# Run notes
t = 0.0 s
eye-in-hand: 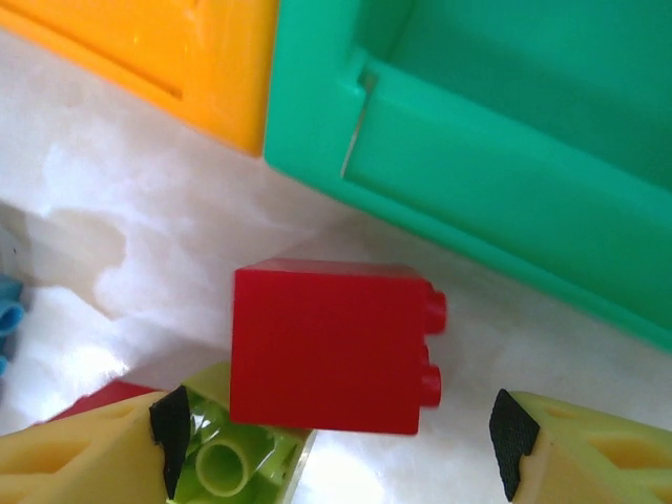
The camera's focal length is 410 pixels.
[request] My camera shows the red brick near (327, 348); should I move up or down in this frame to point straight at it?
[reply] To point right at the red brick near (327, 348), the image-frame shift for the gripper is up.
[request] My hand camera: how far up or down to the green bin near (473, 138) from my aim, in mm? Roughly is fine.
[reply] Seen from the wrist camera, the green bin near (473, 138) sits off the gripper axis vertically, at 61 millimetres up.
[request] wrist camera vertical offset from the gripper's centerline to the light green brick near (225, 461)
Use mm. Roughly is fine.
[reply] To bring the jaws onto the light green brick near (225, 461) vertically in the wrist view, the gripper should travel 15 millimetres down.
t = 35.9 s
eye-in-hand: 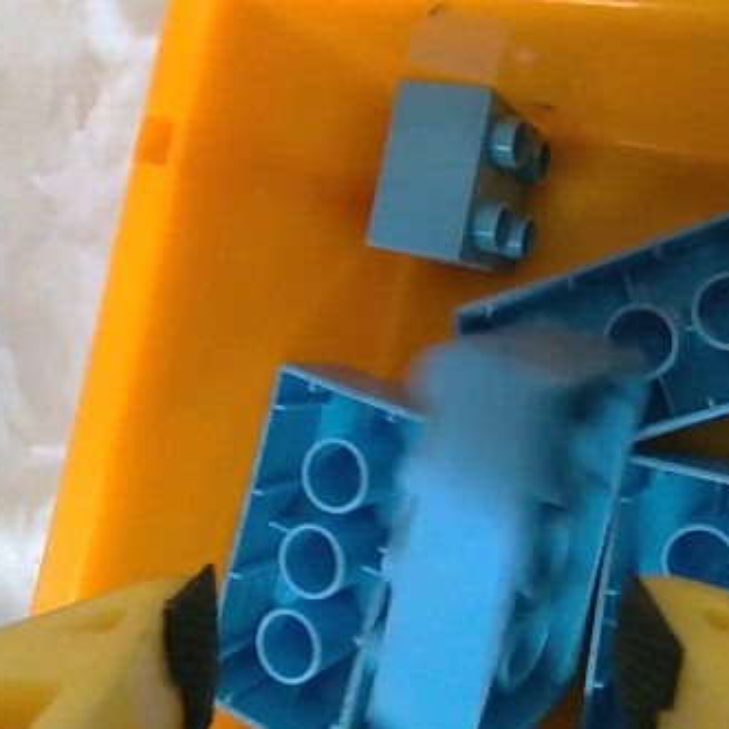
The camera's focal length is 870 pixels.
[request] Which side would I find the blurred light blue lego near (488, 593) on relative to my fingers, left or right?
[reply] The blurred light blue lego near (488, 593) is positioned to the gripper's right.
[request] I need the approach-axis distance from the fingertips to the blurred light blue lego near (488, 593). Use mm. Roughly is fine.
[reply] Only counting the approach direction, the blurred light blue lego near (488, 593) is forward of the fingertip plane by 27 millimetres.
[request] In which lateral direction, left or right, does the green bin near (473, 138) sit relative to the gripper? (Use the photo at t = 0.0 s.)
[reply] Aligning the TCP with the green bin near (473, 138) requires a shift to the right.
